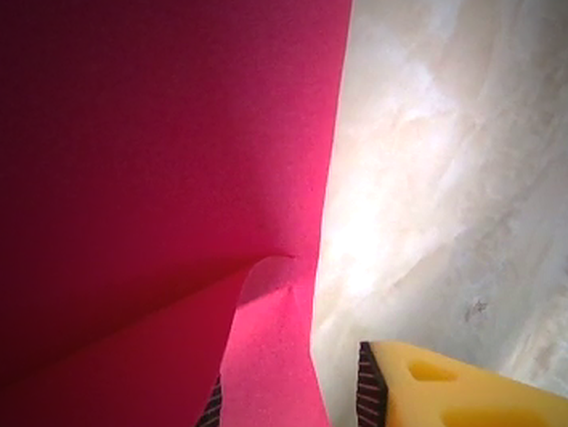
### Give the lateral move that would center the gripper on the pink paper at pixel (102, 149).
2.0cm left.

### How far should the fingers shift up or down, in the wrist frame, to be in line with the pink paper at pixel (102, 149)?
4.2cm up.

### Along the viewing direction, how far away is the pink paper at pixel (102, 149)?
6.6cm.

